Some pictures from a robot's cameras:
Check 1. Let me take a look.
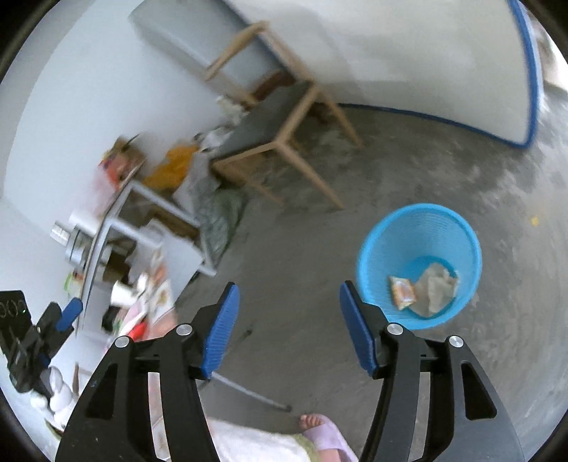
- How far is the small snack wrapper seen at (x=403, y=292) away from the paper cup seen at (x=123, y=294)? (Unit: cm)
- 74.7 centimetres
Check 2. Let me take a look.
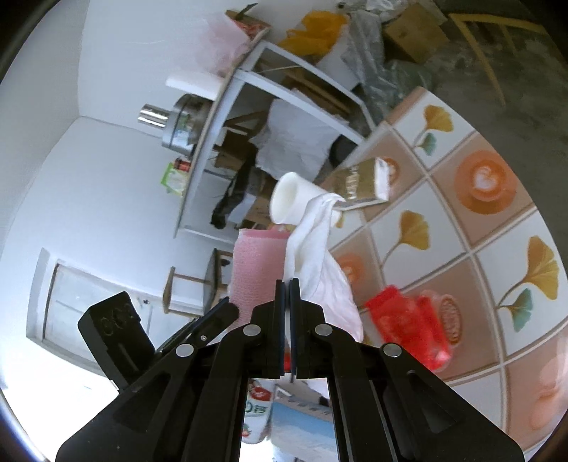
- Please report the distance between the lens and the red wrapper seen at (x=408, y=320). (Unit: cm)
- 14.3 centimetres
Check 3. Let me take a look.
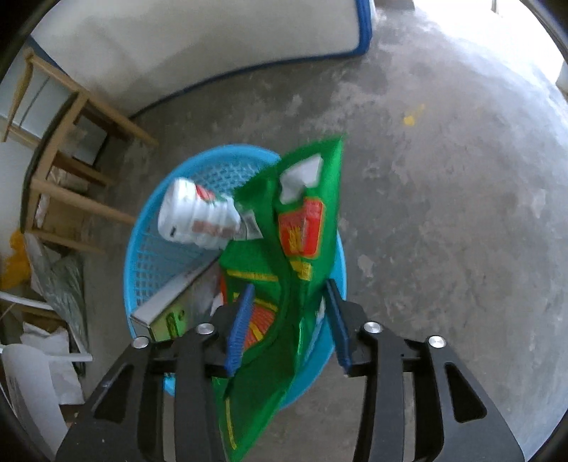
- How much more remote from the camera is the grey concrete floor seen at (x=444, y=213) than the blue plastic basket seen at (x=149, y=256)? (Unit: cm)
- 5.4 centimetres
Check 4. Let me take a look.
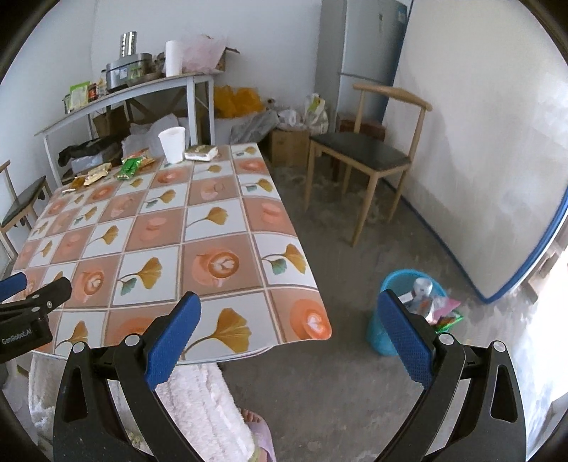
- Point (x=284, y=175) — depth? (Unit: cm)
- 146.9 centimetres
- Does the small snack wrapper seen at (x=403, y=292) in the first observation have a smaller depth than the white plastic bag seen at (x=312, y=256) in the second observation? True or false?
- false
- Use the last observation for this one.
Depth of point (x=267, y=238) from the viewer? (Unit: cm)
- 30.1 centimetres
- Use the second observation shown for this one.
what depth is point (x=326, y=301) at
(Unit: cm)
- 14.7 centimetres
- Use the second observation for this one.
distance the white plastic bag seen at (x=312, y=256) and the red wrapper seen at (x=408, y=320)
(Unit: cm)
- 9.3 centimetres
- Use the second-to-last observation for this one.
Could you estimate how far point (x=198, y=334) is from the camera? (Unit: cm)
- 7.0 centimetres
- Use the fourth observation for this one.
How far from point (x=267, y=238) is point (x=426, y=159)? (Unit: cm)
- 122.8 centimetres
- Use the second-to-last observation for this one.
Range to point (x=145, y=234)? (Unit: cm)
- 24.9 centimetres
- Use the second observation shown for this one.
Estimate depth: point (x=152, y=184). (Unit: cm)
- 188.4 centimetres
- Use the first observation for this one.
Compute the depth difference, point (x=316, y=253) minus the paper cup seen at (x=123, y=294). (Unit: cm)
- 29.9 centimetres
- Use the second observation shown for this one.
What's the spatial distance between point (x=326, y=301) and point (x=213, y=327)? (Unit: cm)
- 9.7 centimetres
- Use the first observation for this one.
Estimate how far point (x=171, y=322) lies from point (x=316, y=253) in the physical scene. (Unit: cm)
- 56.9 centimetres
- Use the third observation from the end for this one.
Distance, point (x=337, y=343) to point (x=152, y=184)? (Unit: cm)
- 238.4 centimetres
